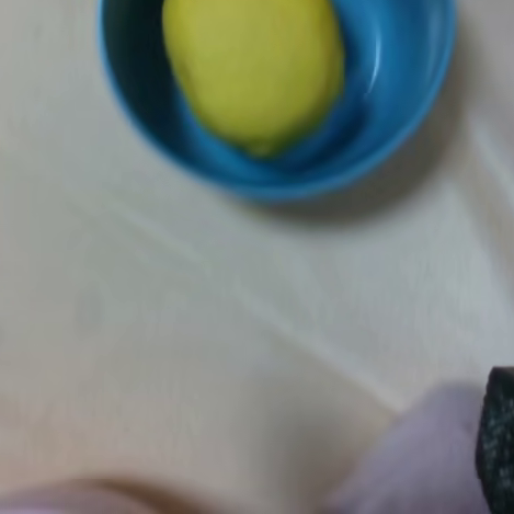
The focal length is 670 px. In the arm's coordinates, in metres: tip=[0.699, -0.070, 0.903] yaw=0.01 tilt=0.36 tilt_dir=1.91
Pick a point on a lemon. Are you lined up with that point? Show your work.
Lemon: pixel (255, 54)
Going straight down, the gripper lands at: (241, 303)
Error right in the image ≈ 0.006 m
Error up in the image ≈ 0.086 m
Image right, in the arm's axes = (cos(yaw), sin(yaw)) = (cos(0.01), sin(0.01)) = (1.000, 0.010)
Image up, in the arm's axes = (-sin(yaw), cos(yaw)) = (-0.010, 1.000)
Move = error right × image right + error up × image up = 0.006 × (1.000, 0.010) + 0.086 × (-0.010, 1.000) = (0.005, 0.086) m
New position = tip + move = (0.699, -0.070) + (0.005, 0.086) = (0.704, 0.016) m
Distance to move = √(0.005² + 0.086²) = 0.086 m
Lined up (within 0.02 m)? 0.086 ≥ 0.02, so no
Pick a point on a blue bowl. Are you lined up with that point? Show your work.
Blue bowl: pixel (399, 31)
Going straight down, the gripper lands at: (241, 303)
Error right in the image ≈ 0.057 m
Error up in the image ≈ 0.103 m
Image right, in the arm's axes = (cos(yaw), sin(yaw)) = (cos(0.01), sin(0.01)) = (1.000, 0.010)
Image up, in the arm's axes = (-sin(yaw), cos(yaw)) = (-0.010, 1.000)
Move = error right × image right + error up × image up = 0.057 × (1.000, 0.010) + 0.103 × (-0.010, 1.000) = (0.056, 0.104) m
New position = tip + move = (0.699, -0.070) + (0.056, 0.104) = (0.755, 0.034) m
Distance to move = √(0.056² + 0.104²) = 0.118 m
Lined up (within 0.02 m)? 0.118 ≥ 0.02, so no
